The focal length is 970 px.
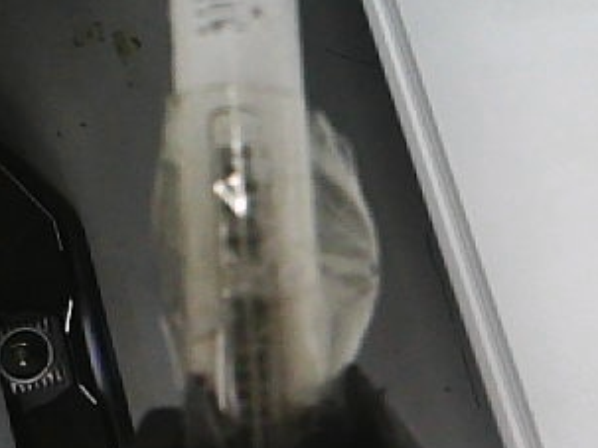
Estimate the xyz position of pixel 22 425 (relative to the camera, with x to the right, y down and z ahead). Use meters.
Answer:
(-0.254, 0.185, 0.888)

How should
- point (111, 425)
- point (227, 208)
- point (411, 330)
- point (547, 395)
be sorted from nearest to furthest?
1. point (227, 208)
2. point (547, 395)
3. point (111, 425)
4. point (411, 330)

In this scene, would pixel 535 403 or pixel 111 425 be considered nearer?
pixel 535 403

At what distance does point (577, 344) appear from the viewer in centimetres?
37.7

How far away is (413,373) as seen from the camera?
3.544 ft

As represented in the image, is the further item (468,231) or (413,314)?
(413,314)

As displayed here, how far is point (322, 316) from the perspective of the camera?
0.366 feet

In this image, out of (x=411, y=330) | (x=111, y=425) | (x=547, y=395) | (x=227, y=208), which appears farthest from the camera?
(x=411, y=330)

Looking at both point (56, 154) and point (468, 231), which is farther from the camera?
point (56, 154)

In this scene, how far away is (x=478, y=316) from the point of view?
409 mm

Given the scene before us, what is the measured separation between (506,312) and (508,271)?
0.017m

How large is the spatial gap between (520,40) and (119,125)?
30.96 inches

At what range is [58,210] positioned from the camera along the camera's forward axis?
102.0 centimetres

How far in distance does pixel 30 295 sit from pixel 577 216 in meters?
0.670

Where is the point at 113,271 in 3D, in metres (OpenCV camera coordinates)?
(-0.207, 0.053, 1.077)

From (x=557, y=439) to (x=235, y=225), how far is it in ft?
1.036

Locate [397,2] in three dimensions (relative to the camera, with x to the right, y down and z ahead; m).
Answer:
(0.043, -0.097, 0.427)

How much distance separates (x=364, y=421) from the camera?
0.104 meters

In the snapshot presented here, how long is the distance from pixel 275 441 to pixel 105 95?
1.051 metres

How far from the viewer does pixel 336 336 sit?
0.114 metres

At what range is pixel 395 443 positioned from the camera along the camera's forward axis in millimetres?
98

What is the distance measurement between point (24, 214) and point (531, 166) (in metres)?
0.682

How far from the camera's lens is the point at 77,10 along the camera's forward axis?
44.39 inches
